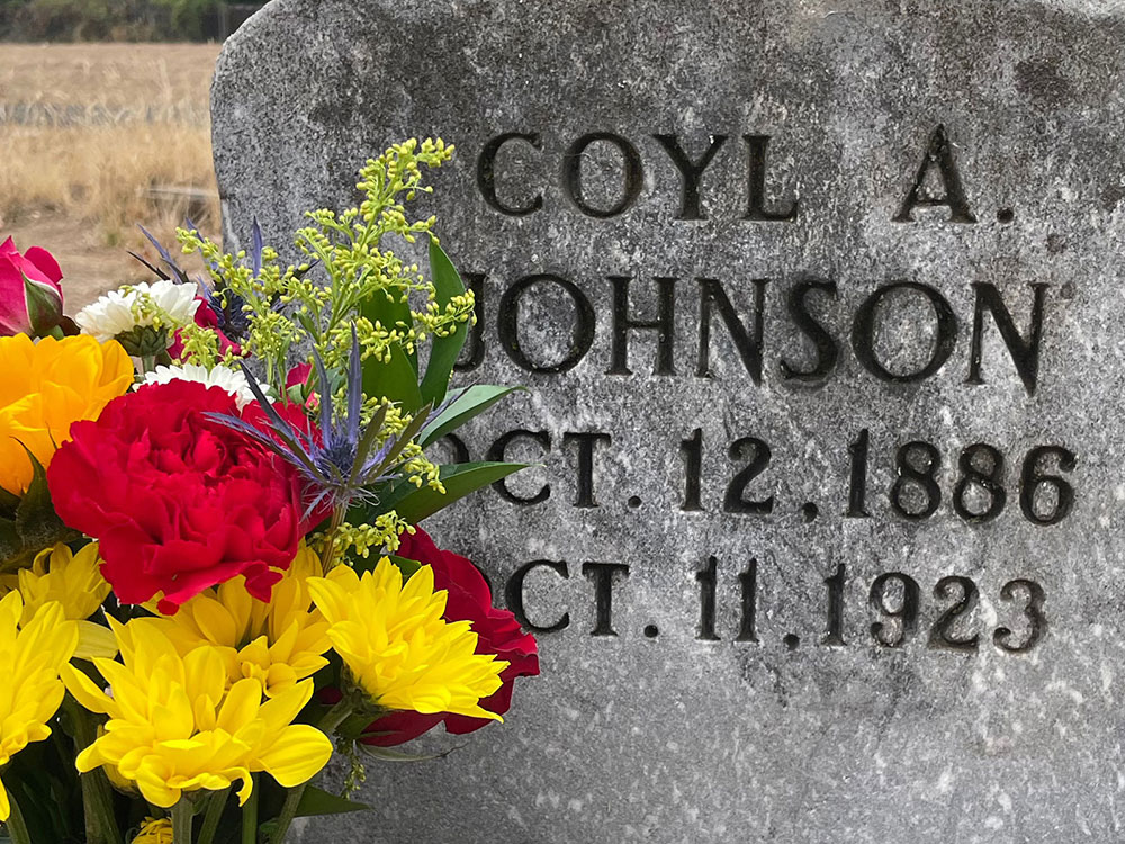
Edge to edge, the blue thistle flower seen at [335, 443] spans 5.3 centimetres.
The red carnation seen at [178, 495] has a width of 6.5 centimetres.
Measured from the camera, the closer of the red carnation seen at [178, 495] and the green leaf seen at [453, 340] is the red carnation.
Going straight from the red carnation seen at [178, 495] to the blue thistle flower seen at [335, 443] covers 4.8 centimetres.
